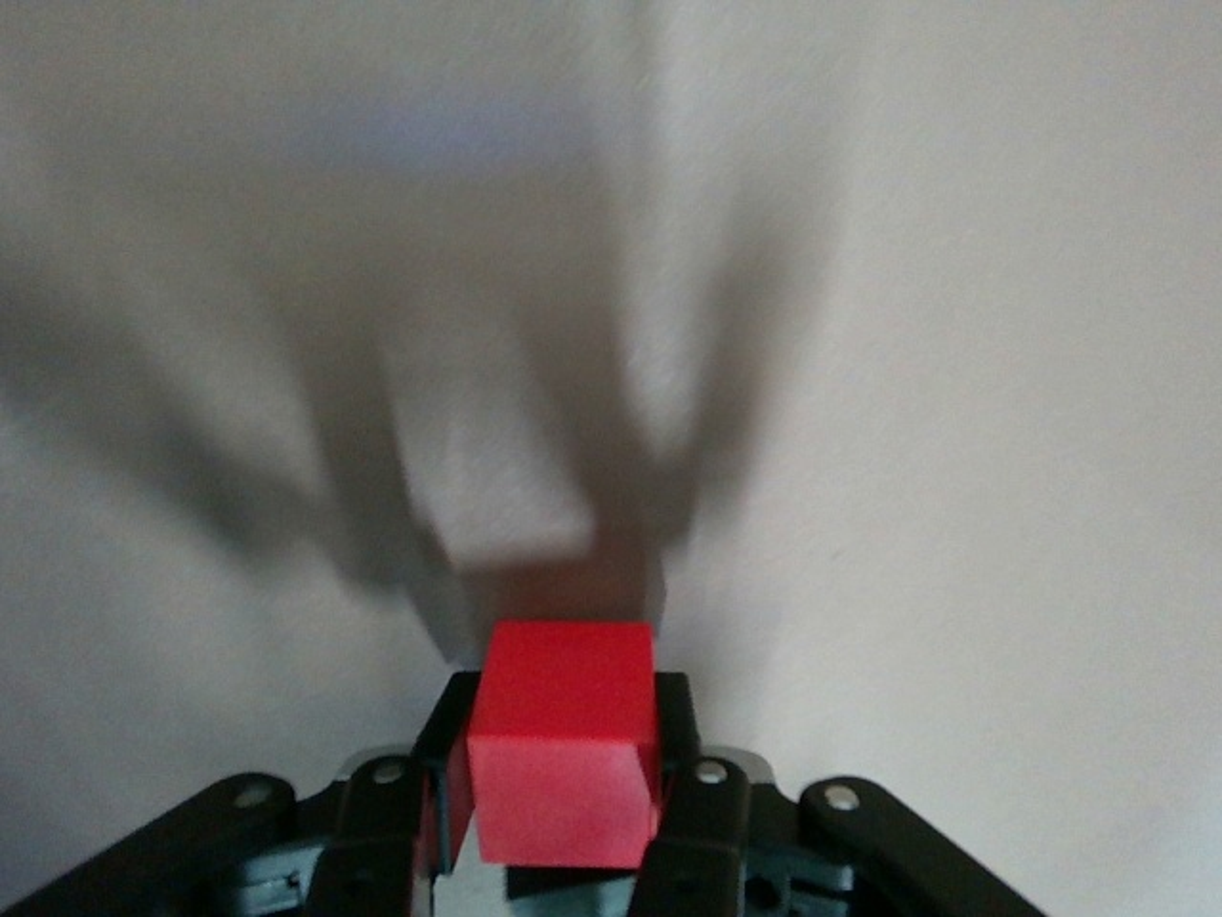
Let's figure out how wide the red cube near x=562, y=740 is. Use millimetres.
~33 millimetres
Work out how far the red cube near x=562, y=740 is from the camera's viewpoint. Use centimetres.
~12.8 centimetres
